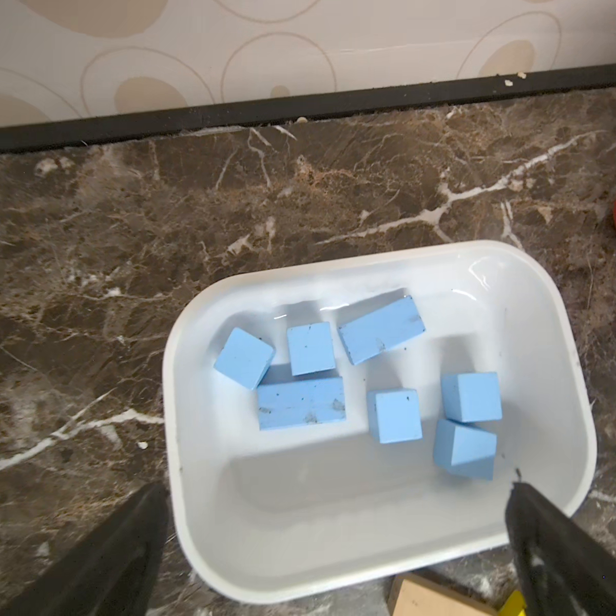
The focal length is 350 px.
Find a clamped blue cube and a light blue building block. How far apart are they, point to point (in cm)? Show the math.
Clamped blue cube: pixel (472, 396), depth ≈ 23.6 cm
Light blue building block: pixel (465, 445), depth ≈ 23.0 cm
Gap in the image plane ≈ 3.0 cm
Depth gap = 23.6 - 23.0 = 0.6 cm
Total distance = sqrt(gap in the image plane^2 + depth gap^2) = sqrt(3.0^2 + 0.6^2) = 3.1 cm
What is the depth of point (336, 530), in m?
0.22
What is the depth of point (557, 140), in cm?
31.6
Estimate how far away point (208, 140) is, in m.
0.28
